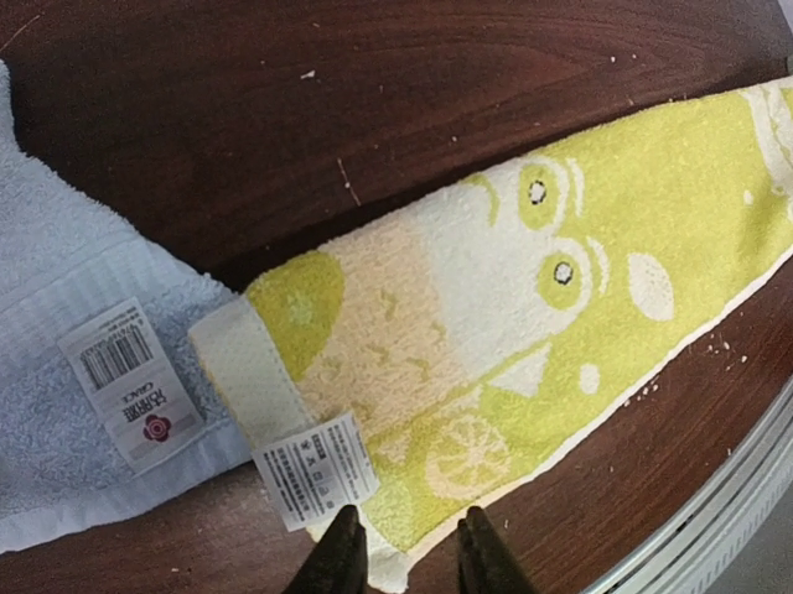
Tool tip moves 5 centimeters along its heading. Still short of the towel at x=483, y=322 afterwards? Answer in JSON.
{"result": true}
So if I just push forward from here, do I pass within 1.4 centimeters of the towel at x=483, y=322? Answer in JSON.
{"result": false}
